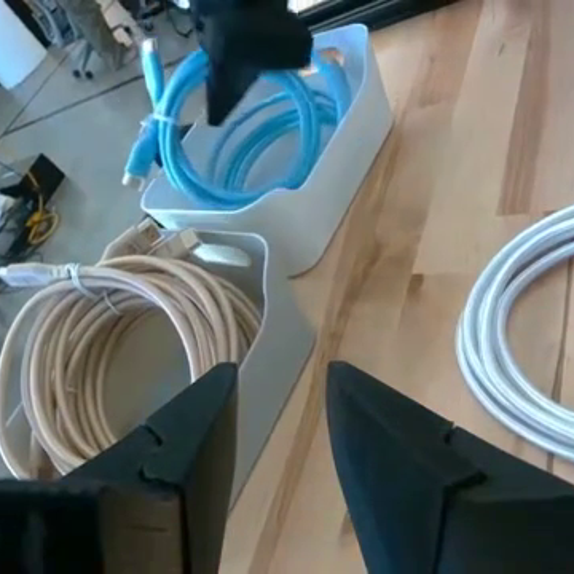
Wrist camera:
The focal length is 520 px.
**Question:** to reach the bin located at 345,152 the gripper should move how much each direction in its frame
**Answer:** Right 8.2cm / up 2.1cm / forward 32.4cm

